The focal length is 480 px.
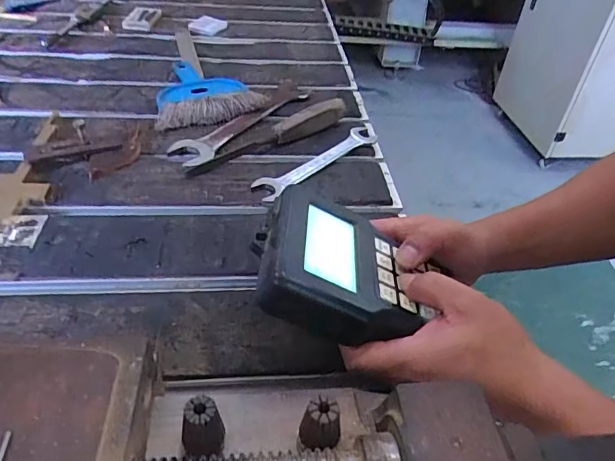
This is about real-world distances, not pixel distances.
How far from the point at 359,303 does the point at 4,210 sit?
0.361 meters

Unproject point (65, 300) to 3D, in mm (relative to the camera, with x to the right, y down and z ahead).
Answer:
(-193, 56, 380)

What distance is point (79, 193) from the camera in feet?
1.580

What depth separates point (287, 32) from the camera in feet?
2.923

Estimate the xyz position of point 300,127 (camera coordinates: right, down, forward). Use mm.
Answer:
(-9, -126, 583)

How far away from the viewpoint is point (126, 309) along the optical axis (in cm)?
37.5

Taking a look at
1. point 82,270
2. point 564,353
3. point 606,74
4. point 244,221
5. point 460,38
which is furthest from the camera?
point 460,38

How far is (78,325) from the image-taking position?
0.361 m

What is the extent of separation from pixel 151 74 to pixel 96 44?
0.143 m

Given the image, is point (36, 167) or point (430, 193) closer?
point (36, 167)

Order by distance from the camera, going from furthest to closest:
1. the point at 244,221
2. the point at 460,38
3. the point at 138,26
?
the point at 460,38 → the point at 138,26 → the point at 244,221

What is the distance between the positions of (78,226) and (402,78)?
2.276m

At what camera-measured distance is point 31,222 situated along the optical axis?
0.449 metres

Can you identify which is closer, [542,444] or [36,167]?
[542,444]

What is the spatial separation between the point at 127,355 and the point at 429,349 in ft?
0.551

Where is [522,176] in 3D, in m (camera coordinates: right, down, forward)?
(0.888, -0.222, 1.964)

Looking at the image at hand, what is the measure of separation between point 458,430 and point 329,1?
225.3cm

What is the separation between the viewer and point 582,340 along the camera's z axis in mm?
1330

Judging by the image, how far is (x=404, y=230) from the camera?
0.363 metres

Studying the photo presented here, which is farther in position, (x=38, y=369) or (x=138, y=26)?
(x=138, y=26)

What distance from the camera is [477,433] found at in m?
0.209

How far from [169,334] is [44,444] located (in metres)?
0.169

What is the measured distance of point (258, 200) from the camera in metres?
0.491
